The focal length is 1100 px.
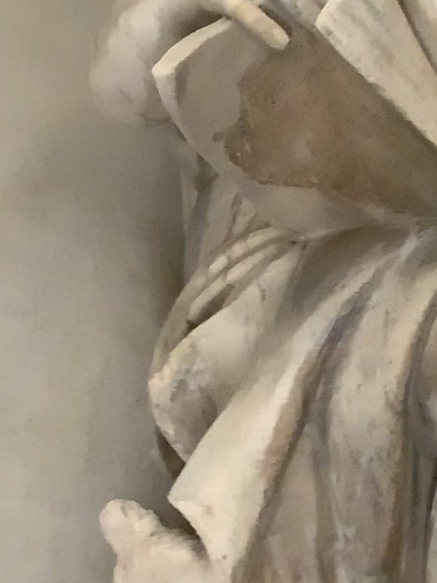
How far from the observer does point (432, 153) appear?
142 centimetres

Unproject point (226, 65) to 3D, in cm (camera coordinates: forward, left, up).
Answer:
(147, -1, 30)

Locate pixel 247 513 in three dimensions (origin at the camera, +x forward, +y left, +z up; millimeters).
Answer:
(1343, -35, -274)

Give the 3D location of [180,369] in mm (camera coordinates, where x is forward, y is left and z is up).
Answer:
(1711, 59, -121)

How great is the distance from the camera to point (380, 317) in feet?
4.57

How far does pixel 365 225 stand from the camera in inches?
63.4

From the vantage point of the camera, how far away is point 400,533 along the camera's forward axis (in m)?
1.41

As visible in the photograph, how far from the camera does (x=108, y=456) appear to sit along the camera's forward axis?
2.35 metres

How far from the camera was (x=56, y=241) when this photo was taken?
8.43ft

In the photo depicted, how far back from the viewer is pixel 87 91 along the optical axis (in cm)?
296

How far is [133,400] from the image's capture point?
2.46 meters

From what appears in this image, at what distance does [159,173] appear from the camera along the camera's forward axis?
2929 mm
